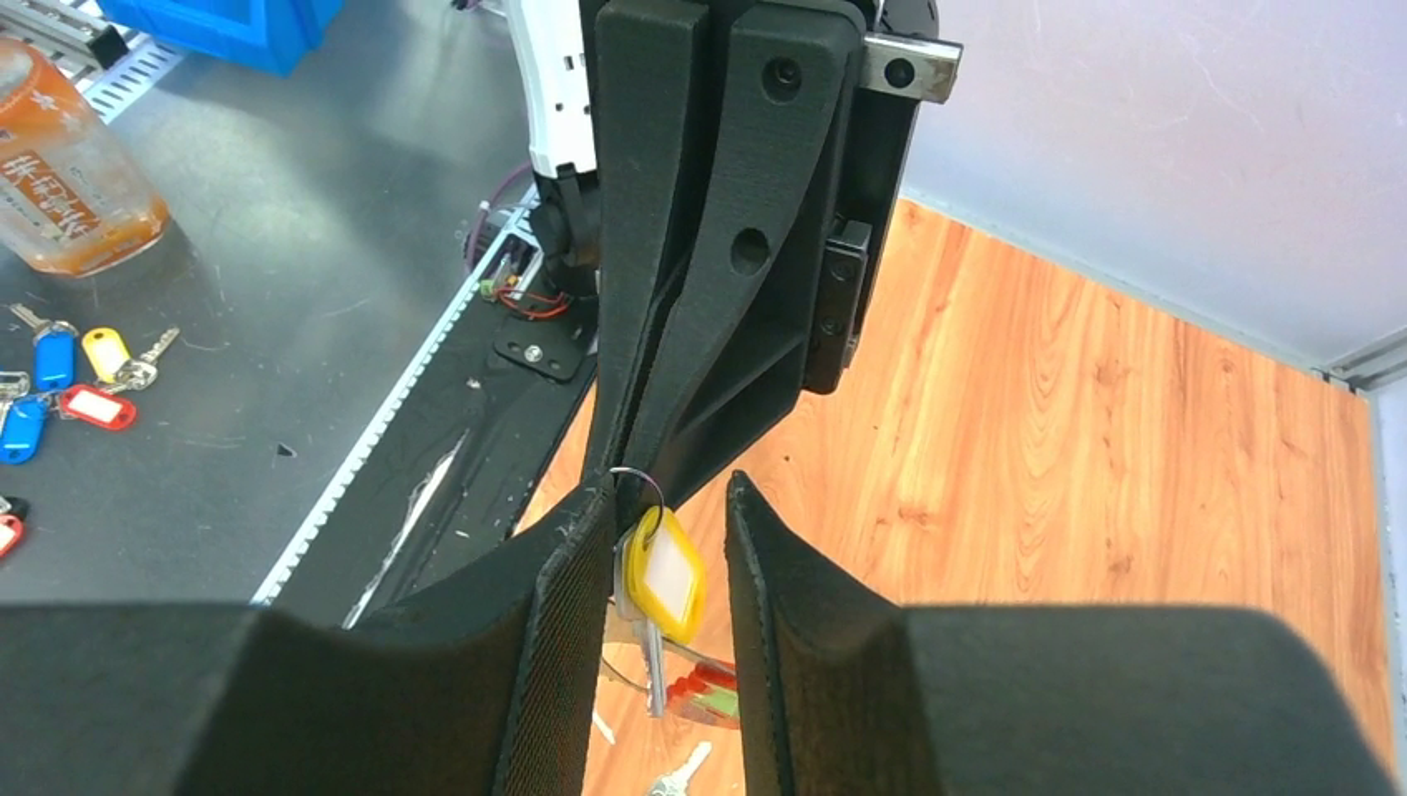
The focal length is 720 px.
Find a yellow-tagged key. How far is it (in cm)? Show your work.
Position in the image: (661, 556)
Opposite edges: (664, 509), (664, 634)
Size in the image = 634 - 509 = 125 px
Actual size ≈ 2.7 cm
Depth = focal length × actual size / size in the image = 720 × 2.7 / 125 = 15.6 cm
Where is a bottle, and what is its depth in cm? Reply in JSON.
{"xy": [85, 216], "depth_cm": 49.5}
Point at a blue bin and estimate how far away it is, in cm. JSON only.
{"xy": [256, 33], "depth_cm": 59.9}
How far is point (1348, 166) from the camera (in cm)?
60.7
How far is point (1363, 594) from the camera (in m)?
0.622
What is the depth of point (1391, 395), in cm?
72.3
